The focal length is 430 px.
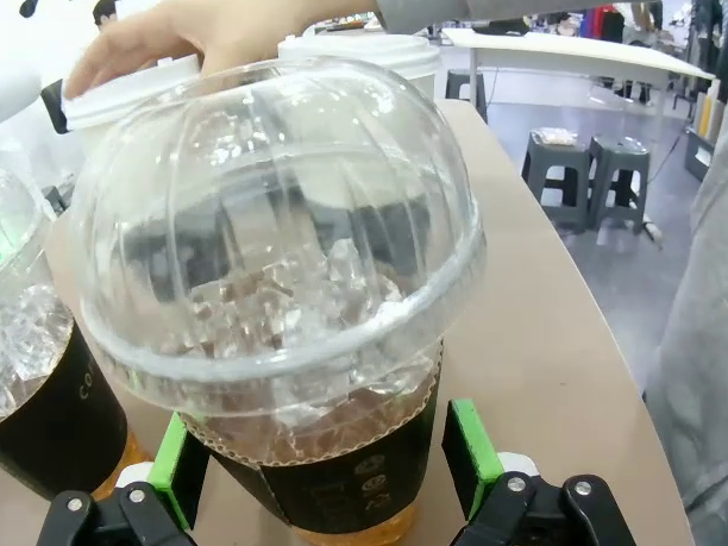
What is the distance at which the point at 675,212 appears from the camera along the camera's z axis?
2.027 metres

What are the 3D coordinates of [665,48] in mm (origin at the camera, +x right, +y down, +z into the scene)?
(3344, -2534, 3488)

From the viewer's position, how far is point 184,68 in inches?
7.64

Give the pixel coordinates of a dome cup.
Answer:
(288, 282)

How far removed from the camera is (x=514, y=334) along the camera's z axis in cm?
25.4

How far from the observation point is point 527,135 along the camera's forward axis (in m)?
2.996

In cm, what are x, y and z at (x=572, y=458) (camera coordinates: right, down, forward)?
(10.2, 9.1, 18.1)

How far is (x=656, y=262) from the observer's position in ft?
5.538

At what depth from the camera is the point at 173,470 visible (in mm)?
93

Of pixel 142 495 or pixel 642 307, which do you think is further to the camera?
pixel 642 307

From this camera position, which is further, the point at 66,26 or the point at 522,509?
the point at 66,26

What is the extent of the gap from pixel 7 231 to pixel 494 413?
22.6 cm

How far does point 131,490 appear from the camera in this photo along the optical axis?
0.081 m

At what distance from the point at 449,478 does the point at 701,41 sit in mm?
4166

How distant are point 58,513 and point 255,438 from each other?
0.052 meters

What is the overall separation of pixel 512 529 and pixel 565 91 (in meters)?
4.926

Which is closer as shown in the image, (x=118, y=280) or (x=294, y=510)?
(x=118, y=280)

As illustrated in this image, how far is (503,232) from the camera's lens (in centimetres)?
34.7
